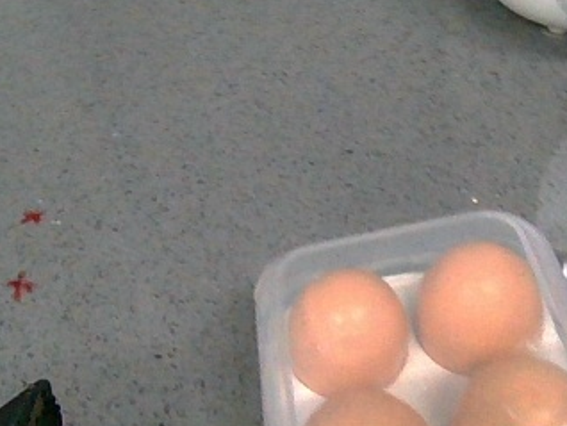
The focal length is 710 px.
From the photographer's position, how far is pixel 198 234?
0.340 metres

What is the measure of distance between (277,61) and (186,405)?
0.759 feet

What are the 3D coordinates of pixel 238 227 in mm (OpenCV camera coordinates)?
(-22, 7, 340)

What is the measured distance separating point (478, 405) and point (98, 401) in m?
0.157

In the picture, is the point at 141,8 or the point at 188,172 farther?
the point at 141,8

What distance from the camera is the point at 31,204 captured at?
14.83 inches

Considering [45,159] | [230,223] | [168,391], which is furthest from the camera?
[45,159]

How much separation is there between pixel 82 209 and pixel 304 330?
0.606 feet

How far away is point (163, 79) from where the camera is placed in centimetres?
44.0

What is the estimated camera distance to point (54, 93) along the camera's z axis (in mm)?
449

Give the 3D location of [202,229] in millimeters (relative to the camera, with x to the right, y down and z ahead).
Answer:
(-39, 8, 343)

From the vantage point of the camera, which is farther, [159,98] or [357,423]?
[159,98]

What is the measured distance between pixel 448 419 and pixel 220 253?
0.150 metres

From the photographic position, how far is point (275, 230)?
33.4 cm

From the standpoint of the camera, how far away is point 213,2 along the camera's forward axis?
49.6 cm

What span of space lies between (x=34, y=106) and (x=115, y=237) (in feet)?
0.463

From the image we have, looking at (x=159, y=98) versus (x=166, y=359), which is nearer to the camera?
(x=166, y=359)

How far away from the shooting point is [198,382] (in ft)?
0.926

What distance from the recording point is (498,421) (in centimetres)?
19.3

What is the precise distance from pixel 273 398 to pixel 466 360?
0.207 feet

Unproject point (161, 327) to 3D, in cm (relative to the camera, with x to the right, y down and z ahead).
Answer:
(-5.3, 4.9, 30.4)

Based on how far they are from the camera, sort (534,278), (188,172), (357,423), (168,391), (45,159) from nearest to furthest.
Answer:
(357,423) → (534,278) → (168,391) → (188,172) → (45,159)

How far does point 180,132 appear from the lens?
1.310 ft
